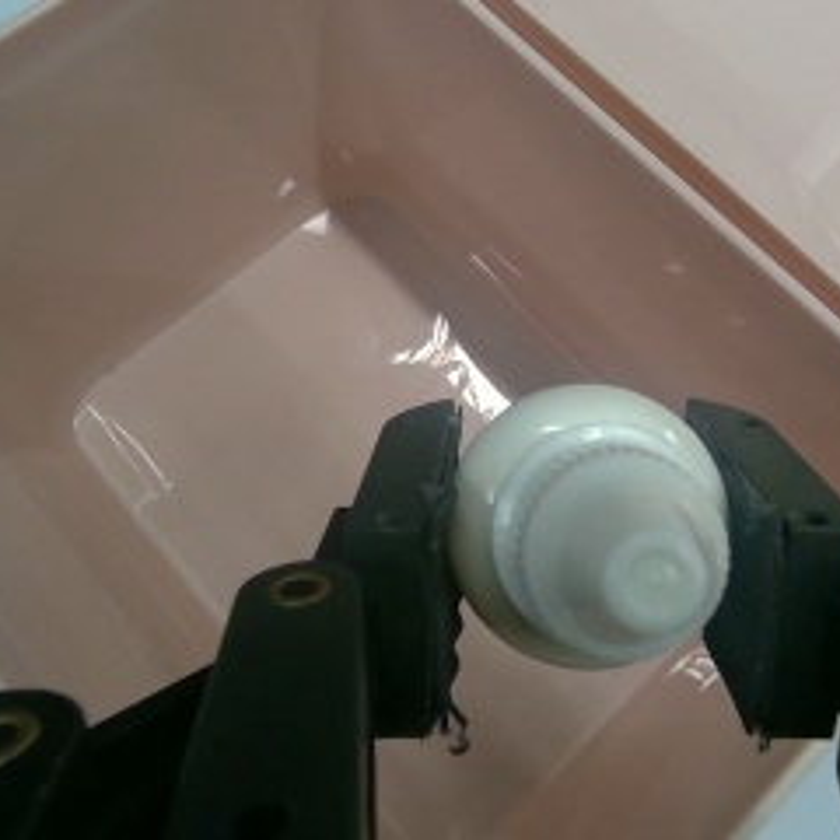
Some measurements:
Q: Set the gripper width for the white capped bottle: how wide is it?
A: 29 millimeters
Q: What's the camera's distance to the white capped bottle?
A: It's 76 millimeters away.
